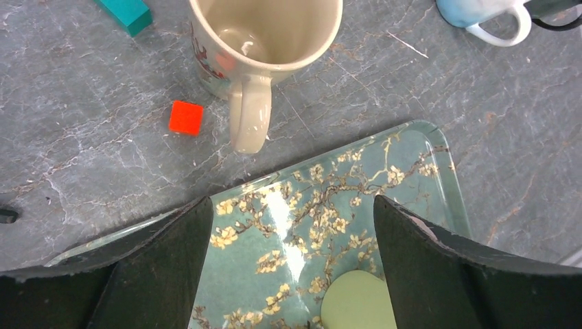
Give me the range from the camera to the orange block.
approx. 25.5 cm
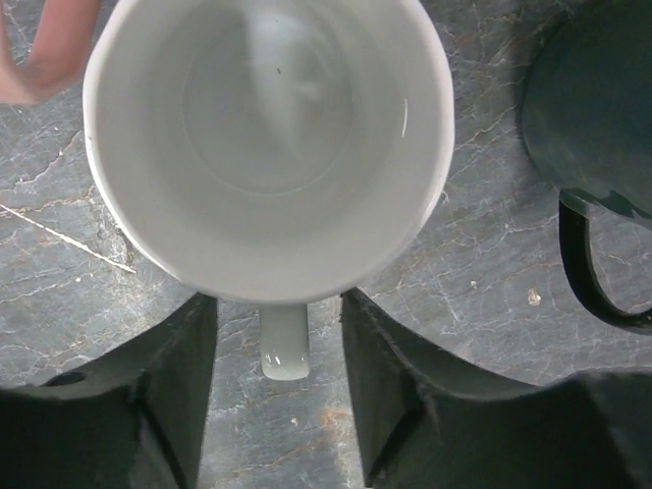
Give me the range from the camera to the green mug.
approx. 13.4 cm
